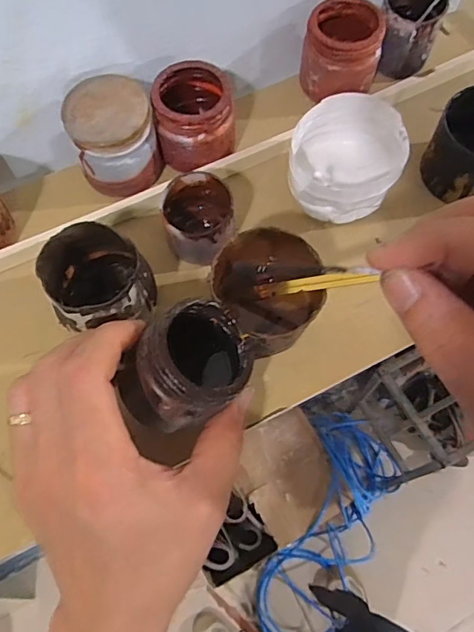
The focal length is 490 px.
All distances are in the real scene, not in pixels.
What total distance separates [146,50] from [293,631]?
1409 millimetres

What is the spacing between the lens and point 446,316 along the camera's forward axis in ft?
0.572

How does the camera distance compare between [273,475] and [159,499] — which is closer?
[159,499]

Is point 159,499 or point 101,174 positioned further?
point 101,174

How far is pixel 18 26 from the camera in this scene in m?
0.285

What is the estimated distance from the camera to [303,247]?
27.9cm

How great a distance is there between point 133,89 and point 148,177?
0.058m

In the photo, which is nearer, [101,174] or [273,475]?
[101,174]

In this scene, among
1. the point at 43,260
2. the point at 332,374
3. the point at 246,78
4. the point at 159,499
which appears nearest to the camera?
the point at 159,499

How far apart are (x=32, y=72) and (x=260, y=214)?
175 millimetres

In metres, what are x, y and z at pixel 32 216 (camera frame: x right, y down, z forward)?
(-0.149, -0.072, 0.352)

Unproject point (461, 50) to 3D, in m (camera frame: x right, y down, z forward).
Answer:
(0.191, -0.226, 0.415)

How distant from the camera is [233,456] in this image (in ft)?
0.786

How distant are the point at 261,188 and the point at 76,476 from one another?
0.245 meters

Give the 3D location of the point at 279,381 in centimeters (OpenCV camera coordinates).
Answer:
(2.7, 4.1, 30.7)

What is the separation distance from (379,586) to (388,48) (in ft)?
4.765

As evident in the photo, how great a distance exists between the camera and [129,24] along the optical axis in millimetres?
314

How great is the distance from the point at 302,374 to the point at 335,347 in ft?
0.090

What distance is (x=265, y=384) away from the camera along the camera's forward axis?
1.003 feet

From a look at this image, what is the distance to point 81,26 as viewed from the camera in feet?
0.988

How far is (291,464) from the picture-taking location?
4.255 feet

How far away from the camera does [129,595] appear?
0.219 m

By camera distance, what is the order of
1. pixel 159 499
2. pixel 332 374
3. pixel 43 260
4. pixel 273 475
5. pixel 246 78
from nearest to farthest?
1. pixel 159 499
2. pixel 43 260
3. pixel 332 374
4. pixel 246 78
5. pixel 273 475
